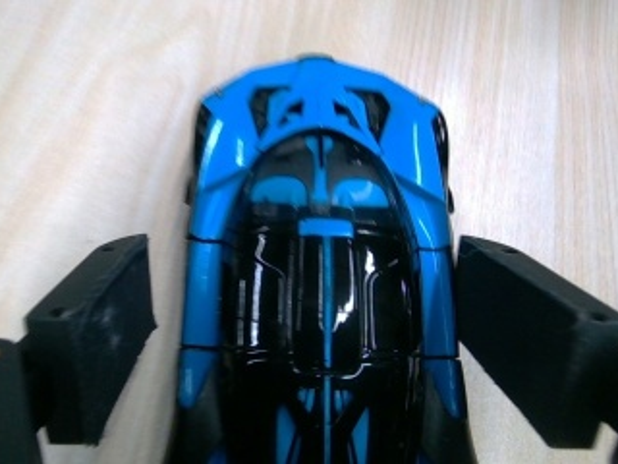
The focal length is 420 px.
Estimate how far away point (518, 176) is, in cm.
13.0
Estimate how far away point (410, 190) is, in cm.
9.0
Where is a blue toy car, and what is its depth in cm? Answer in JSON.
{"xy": [319, 364], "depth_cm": 7.1}
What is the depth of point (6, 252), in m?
0.125
